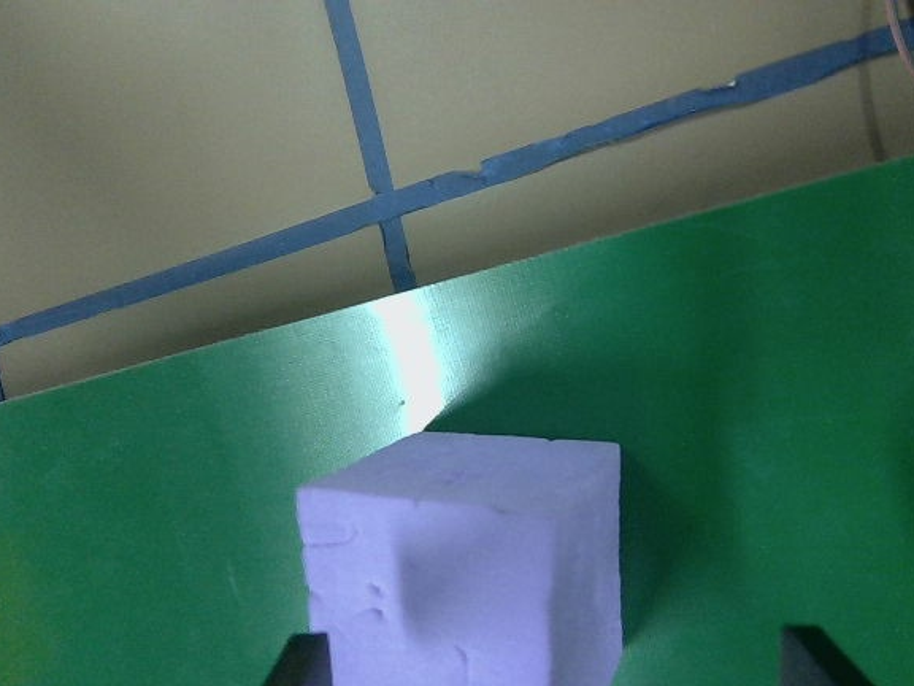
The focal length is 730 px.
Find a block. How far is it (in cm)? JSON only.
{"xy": [462, 554], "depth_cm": 14.6}
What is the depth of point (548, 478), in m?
0.16
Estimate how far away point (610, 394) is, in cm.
18.6
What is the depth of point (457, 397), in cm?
20.1
